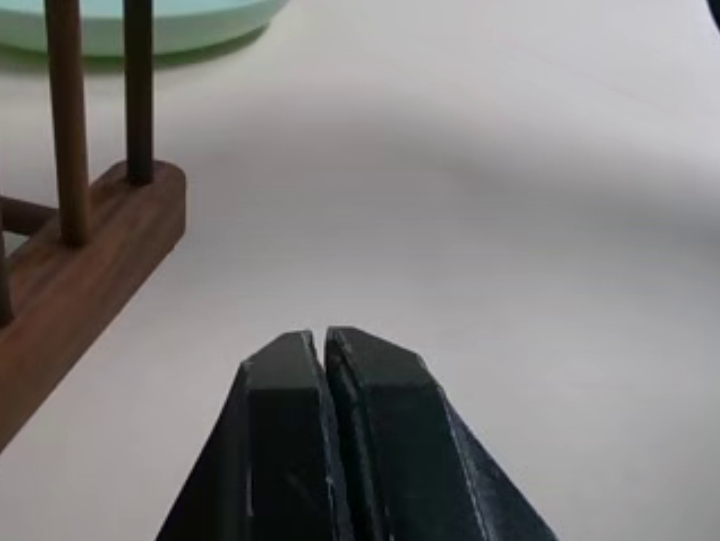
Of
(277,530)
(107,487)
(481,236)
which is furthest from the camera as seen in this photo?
(481,236)

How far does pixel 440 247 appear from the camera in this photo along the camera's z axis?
0.276m

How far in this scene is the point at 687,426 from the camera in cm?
22.3

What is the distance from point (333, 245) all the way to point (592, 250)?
8.1 centimetres

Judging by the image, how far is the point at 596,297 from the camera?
266 mm

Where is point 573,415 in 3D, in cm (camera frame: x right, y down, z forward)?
(4.9, 3.4, 21.9)

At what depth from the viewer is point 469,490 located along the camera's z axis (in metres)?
0.072

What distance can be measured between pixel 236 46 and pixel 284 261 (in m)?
0.174

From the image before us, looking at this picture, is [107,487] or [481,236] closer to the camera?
[107,487]

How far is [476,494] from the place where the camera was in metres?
0.072

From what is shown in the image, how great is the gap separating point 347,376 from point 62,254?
148 mm

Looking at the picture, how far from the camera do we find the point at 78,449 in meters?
0.184

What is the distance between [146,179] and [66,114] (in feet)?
0.170

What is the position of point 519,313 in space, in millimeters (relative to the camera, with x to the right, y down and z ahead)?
(42, 12, 252)

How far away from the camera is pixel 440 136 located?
1.129 ft

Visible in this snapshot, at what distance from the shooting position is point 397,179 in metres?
0.310

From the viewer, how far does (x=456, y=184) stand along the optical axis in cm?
31.3

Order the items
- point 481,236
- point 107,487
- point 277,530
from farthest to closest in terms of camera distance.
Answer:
point 481,236
point 107,487
point 277,530

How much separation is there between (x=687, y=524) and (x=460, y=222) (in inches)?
4.86

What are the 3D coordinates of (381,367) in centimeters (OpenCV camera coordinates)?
(0.2, 0.9, 8.5)

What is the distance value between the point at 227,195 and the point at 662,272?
135mm

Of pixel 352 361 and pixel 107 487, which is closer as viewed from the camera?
pixel 352 361
